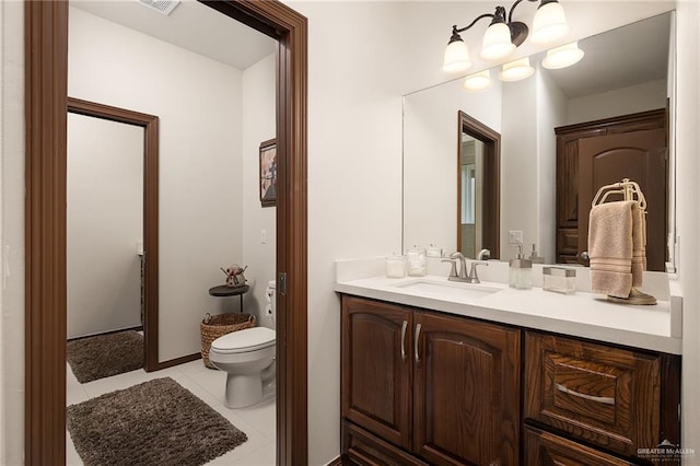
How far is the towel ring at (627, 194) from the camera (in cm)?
133.0
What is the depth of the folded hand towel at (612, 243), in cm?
119.2
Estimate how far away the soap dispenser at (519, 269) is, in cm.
150.8
